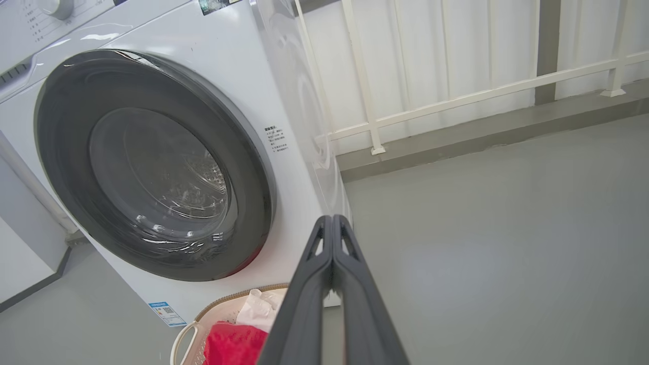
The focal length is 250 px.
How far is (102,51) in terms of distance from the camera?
14.22 inches

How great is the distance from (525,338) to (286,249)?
0.517 m

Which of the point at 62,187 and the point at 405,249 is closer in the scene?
the point at 62,187

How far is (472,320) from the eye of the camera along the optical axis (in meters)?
0.534

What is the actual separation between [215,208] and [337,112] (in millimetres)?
1030

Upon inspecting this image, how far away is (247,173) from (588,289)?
750mm

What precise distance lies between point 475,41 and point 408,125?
0.499 meters

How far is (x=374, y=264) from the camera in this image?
0.775m

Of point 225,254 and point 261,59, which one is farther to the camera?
point 225,254

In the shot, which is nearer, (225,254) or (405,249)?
(225,254)

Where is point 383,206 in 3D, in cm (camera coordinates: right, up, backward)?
(26.1, -1.6, -105.2)

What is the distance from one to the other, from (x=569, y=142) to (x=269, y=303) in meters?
1.354

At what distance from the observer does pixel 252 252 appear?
513 mm

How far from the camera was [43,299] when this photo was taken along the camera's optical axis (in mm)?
1271

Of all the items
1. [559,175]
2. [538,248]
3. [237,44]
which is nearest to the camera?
[237,44]

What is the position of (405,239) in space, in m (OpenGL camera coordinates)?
(0.283, -0.124, -0.835)

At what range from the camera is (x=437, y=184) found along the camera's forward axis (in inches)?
42.20

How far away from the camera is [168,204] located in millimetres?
600

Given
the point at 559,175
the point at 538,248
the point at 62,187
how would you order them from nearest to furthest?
1. the point at 62,187
2. the point at 538,248
3. the point at 559,175

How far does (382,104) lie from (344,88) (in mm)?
224

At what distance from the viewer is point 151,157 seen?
530 mm

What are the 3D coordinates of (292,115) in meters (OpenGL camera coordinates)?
(-0.051, 0.156, -0.450)

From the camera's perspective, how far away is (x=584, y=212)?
26.74 inches
